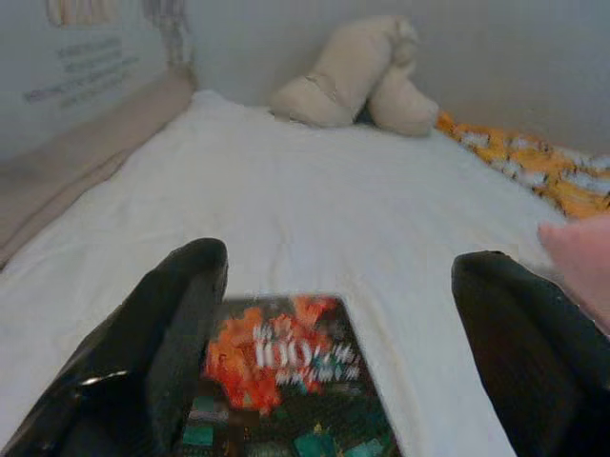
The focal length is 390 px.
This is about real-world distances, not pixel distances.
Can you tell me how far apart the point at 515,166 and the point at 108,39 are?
0.966m

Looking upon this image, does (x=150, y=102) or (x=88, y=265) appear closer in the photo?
(x=88, y=265)

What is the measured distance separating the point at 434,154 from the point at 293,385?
0.845 meters

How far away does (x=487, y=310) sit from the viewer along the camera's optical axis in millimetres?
83

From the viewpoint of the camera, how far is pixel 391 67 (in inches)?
43.59

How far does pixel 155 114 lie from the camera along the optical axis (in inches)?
33.58

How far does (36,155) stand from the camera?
511 mm

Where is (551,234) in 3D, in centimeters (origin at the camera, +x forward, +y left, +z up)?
(47.6, -30.1, -0.5)

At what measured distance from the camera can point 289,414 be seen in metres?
0.259

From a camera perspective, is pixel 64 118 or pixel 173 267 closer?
pixel 173 267

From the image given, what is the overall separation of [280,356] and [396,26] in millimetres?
1053

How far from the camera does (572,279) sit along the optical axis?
1.458 ft

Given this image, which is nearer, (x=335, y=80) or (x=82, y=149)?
(x=82, y=149)

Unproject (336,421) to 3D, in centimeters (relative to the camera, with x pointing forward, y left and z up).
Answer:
(26.1, -2.0, -12.8)

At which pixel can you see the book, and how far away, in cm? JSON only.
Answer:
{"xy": [276, 366], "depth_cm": 29.0}

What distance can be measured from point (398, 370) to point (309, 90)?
0.891 m

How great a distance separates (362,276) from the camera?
0.457 metres

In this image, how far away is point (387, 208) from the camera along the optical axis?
25.59 inches
